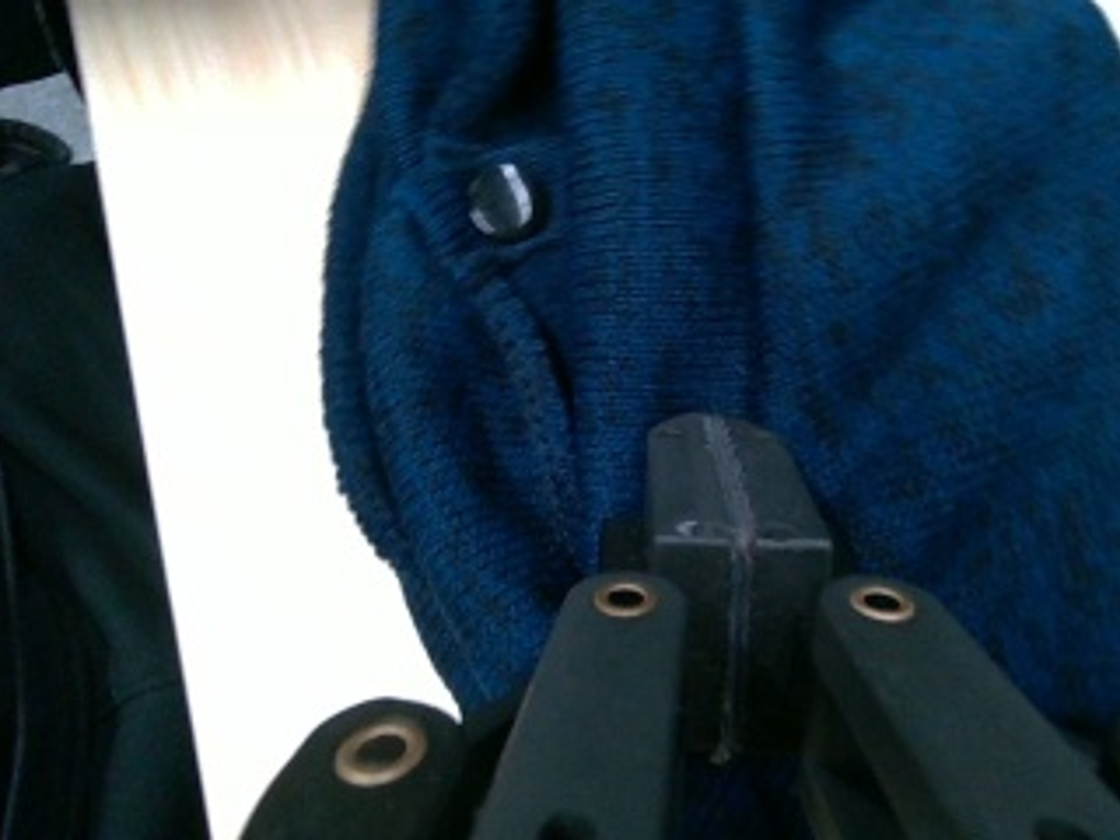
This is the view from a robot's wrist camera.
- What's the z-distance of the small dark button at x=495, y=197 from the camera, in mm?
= 137
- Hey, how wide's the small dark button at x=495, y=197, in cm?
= 1.2
